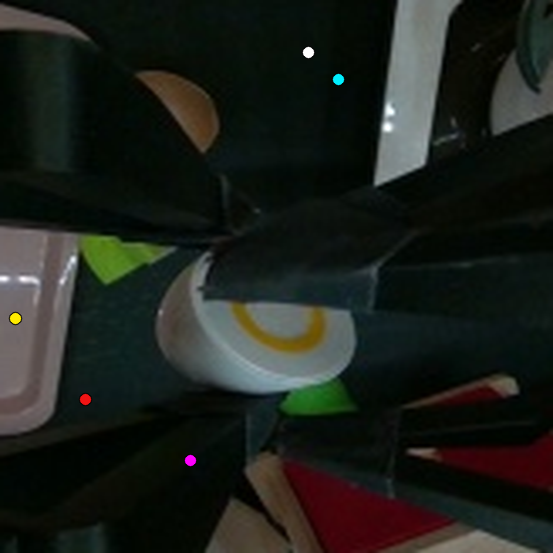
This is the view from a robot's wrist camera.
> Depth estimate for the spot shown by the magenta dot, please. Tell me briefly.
Estimated at 9.3 centimetres.
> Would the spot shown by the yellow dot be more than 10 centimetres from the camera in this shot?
yes
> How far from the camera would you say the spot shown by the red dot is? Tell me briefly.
30.3 centimetres.
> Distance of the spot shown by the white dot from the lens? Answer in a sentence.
That's 26.9 centimetres.
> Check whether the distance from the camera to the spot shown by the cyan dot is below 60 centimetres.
yes
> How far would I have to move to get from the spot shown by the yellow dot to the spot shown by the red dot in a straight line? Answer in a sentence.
I'd say 5.6 centimetres.
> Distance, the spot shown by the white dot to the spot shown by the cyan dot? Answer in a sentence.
My estimate is 1.8 centimetres.
